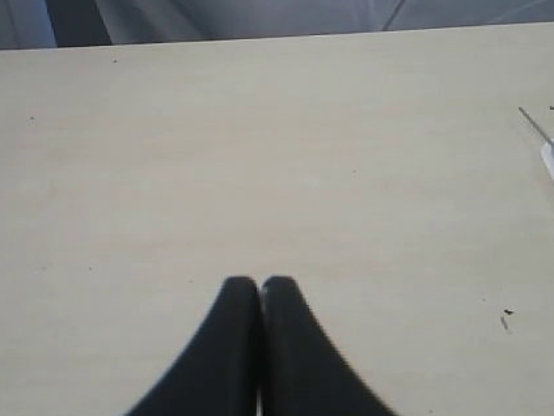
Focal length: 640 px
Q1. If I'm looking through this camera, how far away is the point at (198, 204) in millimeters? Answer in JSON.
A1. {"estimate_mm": 437}

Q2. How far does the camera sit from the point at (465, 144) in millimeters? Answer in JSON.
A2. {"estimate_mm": 480}

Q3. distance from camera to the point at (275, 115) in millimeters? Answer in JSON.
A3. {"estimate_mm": 531}

